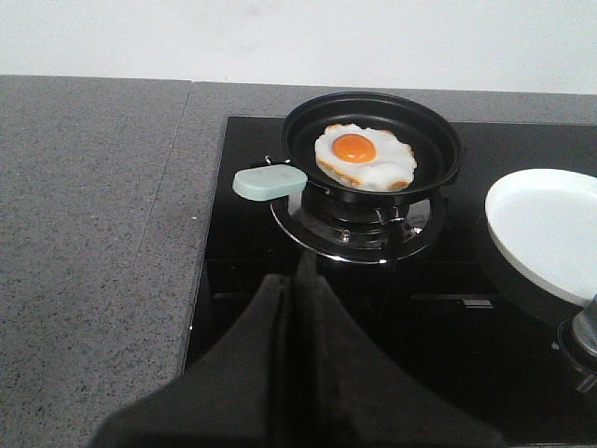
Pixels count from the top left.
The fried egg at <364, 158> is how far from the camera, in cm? 40.8 centimeters
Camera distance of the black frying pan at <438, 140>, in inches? 17.0 inches
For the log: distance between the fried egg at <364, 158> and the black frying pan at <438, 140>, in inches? 3.1 inches
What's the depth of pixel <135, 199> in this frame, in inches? 18.3 inches
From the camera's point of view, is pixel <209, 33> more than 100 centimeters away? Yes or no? no
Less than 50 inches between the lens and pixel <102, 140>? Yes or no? yes
